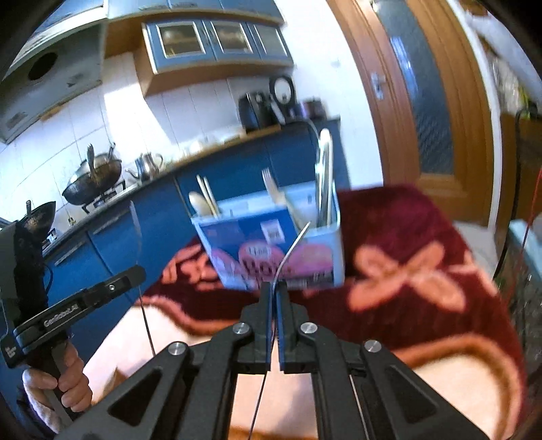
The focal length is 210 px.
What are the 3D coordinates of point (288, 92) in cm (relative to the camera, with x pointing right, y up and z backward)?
(13.3, 112.3, -135.5)

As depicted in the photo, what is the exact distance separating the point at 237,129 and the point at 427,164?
1350mm

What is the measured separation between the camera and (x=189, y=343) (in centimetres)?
22.2

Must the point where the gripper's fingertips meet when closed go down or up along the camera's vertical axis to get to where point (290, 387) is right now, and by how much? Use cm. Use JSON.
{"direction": "down", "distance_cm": 9.8}

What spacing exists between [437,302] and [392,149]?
134.7 centimetres

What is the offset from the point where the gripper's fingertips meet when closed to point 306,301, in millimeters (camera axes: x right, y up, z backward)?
(40, -42, -108)

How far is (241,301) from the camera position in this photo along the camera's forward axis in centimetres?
27.0

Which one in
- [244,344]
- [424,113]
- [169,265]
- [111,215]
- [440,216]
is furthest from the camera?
[424,113]

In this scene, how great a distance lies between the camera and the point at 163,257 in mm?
698

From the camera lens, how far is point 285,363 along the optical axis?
0.07m

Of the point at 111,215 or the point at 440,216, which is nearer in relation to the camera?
the point at 440,216

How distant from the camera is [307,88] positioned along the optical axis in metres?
1.31

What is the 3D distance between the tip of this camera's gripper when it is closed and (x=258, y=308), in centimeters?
3.5

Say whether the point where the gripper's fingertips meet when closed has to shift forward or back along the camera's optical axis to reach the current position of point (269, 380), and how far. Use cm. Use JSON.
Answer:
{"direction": "forward", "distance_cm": 2.9}

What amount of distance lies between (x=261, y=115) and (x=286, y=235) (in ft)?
3.76

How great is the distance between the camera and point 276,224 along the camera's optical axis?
0.21m

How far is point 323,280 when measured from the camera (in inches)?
9.74

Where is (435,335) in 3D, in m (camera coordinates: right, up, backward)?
(0.154, -0.094, -0.132)

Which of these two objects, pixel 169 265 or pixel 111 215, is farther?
pixel 111 215

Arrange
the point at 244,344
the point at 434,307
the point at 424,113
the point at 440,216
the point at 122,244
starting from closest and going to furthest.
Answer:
the point at 244,344 < the point at 434,307 < the point at 440,216 < the point at 122,244 < the point at 424,113

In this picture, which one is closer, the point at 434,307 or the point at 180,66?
the point at 434,307

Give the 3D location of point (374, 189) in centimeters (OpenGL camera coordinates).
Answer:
(25.0, 11.1, -45.1)

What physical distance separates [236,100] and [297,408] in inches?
65.22

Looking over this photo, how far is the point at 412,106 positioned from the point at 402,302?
52.73 inches

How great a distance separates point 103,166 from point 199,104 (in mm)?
844

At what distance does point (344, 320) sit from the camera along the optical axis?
0.20 m

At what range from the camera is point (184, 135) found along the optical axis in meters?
1.11
